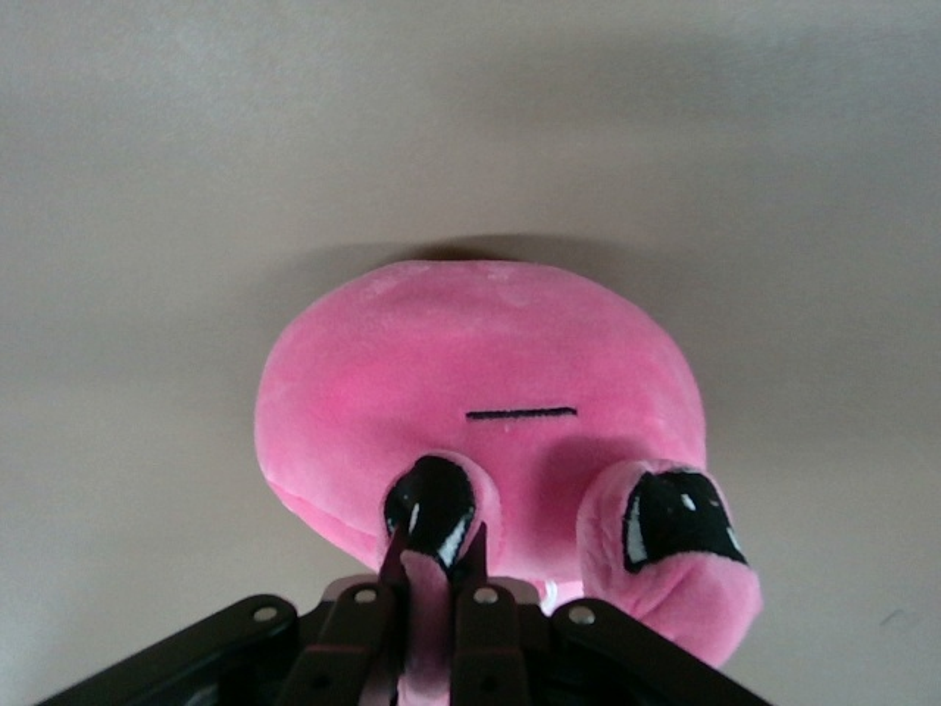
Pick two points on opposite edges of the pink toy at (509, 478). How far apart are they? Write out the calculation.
Real size ≈ 14.6 cm
Opposite edges: (325, 537), (702, 417)
Apparent size = sqrt((702 - 325)^2 + (537 - 417)^2) = 396 px
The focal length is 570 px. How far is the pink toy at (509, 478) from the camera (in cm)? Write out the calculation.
Distance from the camera = focal length * real size / apparent size = 570 * 14.6 / 396 = 21.0 cm
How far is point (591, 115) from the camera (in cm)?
25.7
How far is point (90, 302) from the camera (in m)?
0.293
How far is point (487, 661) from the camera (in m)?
0.091
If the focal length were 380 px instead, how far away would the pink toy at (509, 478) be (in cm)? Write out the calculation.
Distance from the camera = focal length * real size / apparent size = 380 * 14.6 / 396 = 14.0 cm
